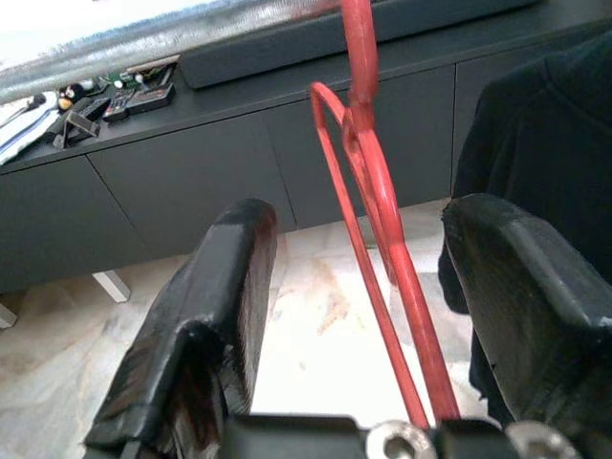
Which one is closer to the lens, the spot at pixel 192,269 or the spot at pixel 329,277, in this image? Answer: Of the spot at pixel 192,269 and the spot at pixel 329,277, nearest the camera position is the spot at pixel 192,269.
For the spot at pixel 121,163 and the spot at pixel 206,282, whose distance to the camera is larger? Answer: Comparing the spot at pixel 121,163 with the spot at pixel 206,282, the object at greater depth is the spot at pixel 121,163.
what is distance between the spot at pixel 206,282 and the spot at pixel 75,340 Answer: Going straight from the spot at pixel 206,282 to the spot at pixel 75,340 covers 135.8 cm.
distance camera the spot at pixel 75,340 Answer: Relative to the camera, the spot at pixel 75,340 sits at a depth of 117.2 cm.
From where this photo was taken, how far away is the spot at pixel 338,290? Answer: From the look of it, the spot at pixel 338,290 is 111.8 cm from the camera.
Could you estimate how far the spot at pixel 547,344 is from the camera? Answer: The range from the camera to the spot at pixel 547,344 is 6.1 cm.
